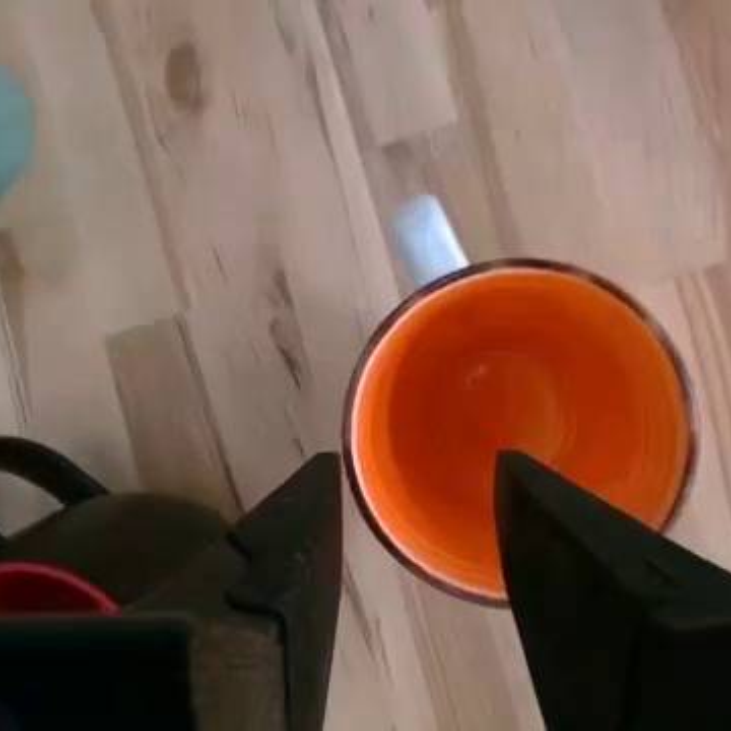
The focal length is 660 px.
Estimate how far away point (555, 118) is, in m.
0.266
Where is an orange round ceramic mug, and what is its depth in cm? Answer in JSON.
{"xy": [524, 423], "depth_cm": 26.1}
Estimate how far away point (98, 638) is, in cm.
3.5
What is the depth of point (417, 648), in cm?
26.9
